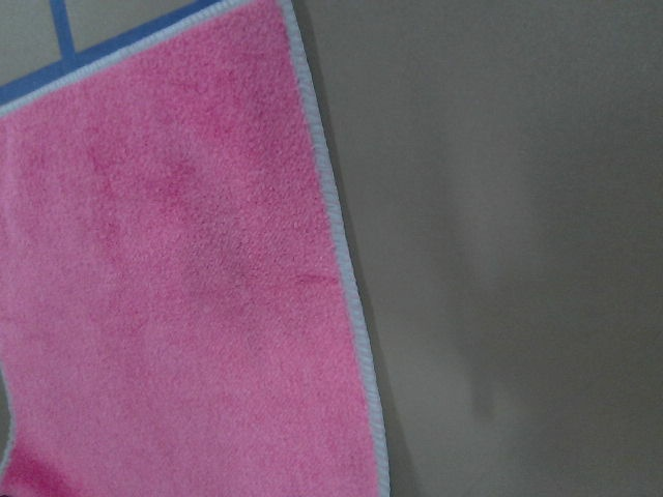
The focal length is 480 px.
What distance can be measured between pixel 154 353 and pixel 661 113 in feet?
0.795

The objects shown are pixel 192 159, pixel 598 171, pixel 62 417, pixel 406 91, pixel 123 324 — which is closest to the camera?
pixel 598 171

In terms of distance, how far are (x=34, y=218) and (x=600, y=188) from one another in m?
0.280

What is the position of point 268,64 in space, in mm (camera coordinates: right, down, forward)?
(-27, -79, 208)

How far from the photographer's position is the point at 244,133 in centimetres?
21.6

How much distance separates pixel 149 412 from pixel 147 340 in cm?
4.0

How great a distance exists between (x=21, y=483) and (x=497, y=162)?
0.340 m

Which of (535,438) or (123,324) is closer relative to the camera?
(535,438)

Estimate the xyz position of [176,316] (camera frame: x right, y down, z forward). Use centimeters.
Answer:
(-7.8, 3.5, 23.9)

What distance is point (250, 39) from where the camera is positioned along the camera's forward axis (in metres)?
0.210

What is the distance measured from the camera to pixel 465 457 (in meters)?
0.198

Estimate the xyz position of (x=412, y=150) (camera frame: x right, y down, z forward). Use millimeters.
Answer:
(32, -39, 192)

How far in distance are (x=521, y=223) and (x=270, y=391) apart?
134 millimetres

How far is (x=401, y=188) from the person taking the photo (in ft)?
0.640

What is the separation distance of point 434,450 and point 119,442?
0.571ft

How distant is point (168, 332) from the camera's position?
24.2 centimetres

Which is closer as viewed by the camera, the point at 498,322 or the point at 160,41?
the point at 498,322

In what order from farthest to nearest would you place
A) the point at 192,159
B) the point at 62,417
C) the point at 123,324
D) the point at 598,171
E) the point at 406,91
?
the point at 62,417
the point at 123,324
the point at 192,159
the point at 406,91
the point at 598,171

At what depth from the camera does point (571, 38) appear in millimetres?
167

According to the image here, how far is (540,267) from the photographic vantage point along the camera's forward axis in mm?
179

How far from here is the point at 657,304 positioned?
167 mm

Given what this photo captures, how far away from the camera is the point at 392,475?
211mm

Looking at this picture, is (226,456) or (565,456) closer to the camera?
(565,456)
